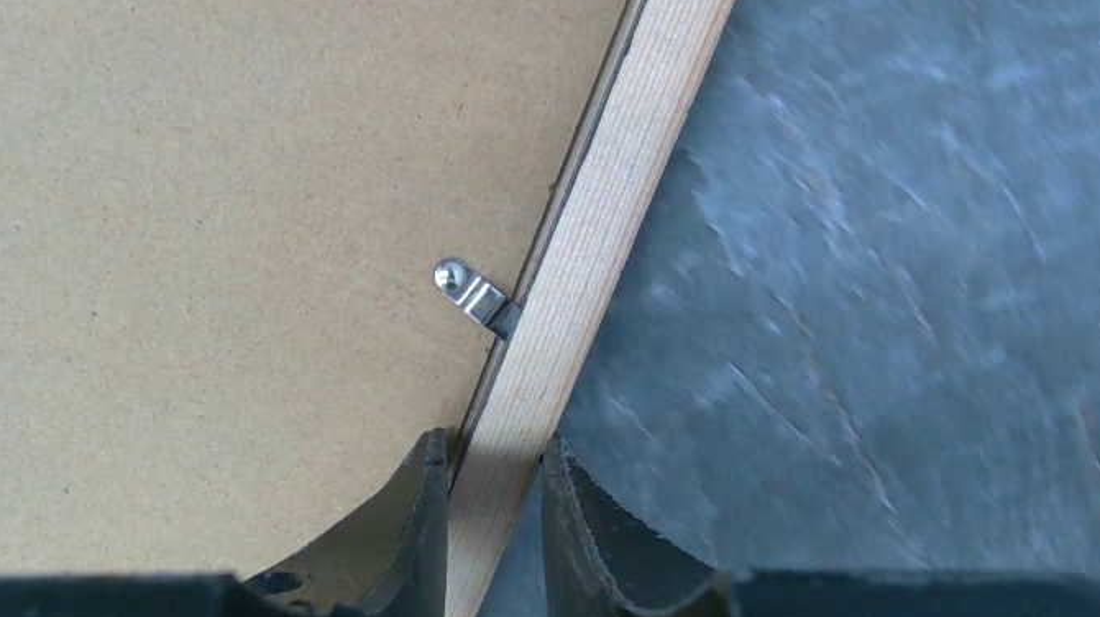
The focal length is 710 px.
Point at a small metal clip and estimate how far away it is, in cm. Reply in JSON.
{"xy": [465, 287], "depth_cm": 14.9}
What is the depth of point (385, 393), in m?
0.15
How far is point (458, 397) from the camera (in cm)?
15.6
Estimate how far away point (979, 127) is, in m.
0.15
